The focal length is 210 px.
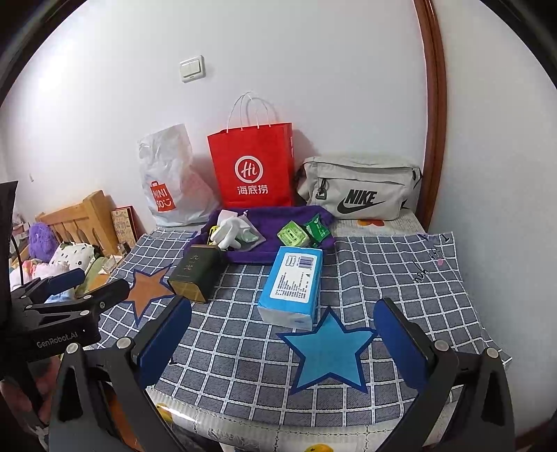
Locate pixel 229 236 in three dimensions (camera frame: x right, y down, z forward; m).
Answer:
(-0.125, -0.001, 0.486)

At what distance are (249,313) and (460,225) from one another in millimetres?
644

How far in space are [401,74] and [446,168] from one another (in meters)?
0.348

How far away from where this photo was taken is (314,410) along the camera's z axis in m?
0.223

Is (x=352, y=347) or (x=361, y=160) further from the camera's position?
(x=361, y=160)

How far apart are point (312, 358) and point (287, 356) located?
40 mm

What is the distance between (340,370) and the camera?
0.271 meters

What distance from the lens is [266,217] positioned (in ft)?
2.120

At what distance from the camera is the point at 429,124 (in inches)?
20.87

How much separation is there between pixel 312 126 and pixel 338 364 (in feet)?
2.106

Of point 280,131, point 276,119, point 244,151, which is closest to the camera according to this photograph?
point 280,131

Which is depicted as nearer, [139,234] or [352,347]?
[352,347]

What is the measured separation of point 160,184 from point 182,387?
537 millimetres

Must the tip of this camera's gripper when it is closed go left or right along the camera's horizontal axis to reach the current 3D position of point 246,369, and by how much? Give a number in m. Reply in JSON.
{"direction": "left", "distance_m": 0.059}

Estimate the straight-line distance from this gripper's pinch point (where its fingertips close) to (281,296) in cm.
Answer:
22.1

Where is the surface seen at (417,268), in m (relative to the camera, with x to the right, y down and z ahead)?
(0.311, 0.075, 0.425)

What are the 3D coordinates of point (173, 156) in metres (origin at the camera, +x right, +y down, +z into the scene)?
(-0.310, -0.226, 0.523)

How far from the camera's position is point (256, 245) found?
0.546m

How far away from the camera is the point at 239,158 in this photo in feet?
1.902

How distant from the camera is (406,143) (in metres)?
0.598

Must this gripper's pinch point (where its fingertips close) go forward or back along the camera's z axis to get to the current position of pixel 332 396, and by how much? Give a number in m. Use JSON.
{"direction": "forward", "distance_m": 0.109}

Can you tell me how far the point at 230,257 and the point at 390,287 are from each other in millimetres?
357

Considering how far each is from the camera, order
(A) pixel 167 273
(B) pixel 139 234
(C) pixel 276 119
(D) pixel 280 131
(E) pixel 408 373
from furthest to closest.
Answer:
(B) pixel 139 234 > (C) pixel 276 119 > (D) pixel 280 131 > (A) pixel 167 273 > (E) pixel 408 373

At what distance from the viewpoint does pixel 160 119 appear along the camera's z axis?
61.8 centimetres

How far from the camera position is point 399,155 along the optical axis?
0.627 metres

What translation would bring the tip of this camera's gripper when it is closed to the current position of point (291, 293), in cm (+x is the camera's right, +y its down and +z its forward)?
(1.3, 5.8, 21.5)
